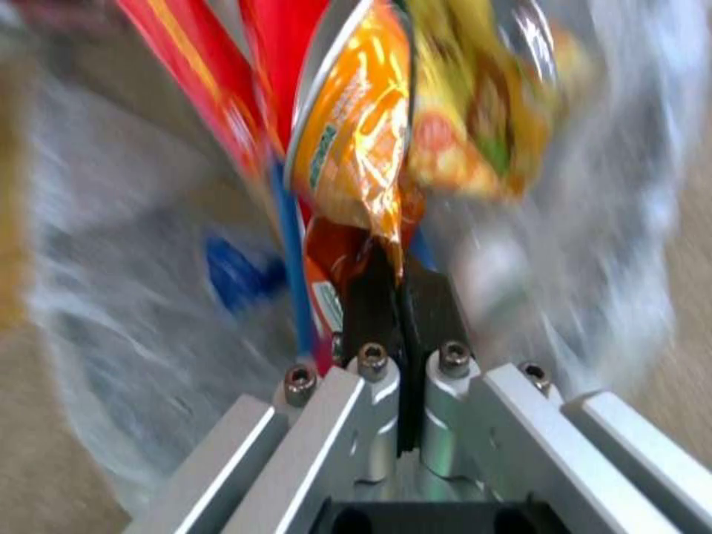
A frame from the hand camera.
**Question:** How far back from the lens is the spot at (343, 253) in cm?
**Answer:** 12.7 centimeters.

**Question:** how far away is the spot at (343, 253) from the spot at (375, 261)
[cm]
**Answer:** 1.2 centimeters.

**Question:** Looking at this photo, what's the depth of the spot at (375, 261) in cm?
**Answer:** 12.3 centimeters.

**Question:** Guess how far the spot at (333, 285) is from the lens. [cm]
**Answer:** 12.9 centimeters.

